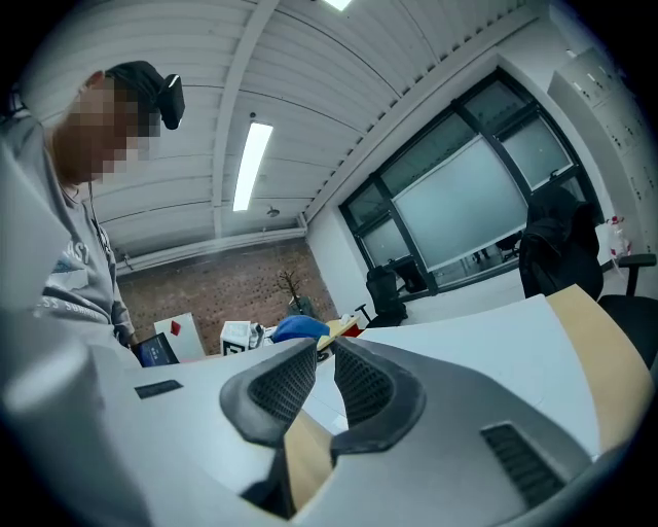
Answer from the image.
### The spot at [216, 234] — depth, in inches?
I'd say 92.7 in.

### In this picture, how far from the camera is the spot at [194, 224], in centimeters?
I'd estimate 214.2 cm.

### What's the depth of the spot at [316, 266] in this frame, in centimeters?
367.9 cm.

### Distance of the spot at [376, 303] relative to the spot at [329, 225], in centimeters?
About 172.6 cm.

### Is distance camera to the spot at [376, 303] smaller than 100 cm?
no

